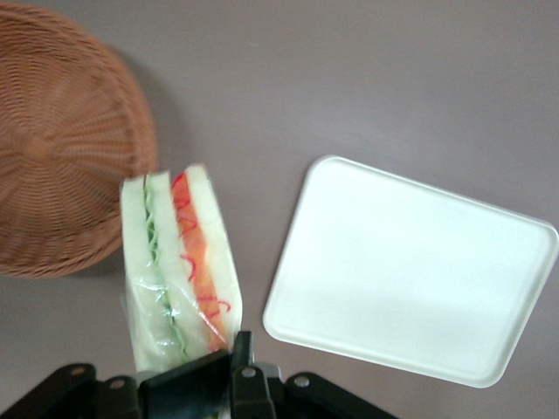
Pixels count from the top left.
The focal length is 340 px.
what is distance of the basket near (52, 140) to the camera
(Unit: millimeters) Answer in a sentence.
The distance between the lens and the basket near (52, 140) is 402mm.
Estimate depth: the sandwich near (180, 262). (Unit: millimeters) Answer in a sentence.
The distance between the lens and the sandwich near (180, 262) is 148mm.
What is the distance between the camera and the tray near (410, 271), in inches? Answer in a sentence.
The distance from the camera to the tray near (410, 271) is 18.6in.
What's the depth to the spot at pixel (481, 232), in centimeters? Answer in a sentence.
From the lens, the spot at pixel (481, 232) is about 47.2cm away.
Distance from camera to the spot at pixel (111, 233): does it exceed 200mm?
yes
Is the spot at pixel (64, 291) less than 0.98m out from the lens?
yes
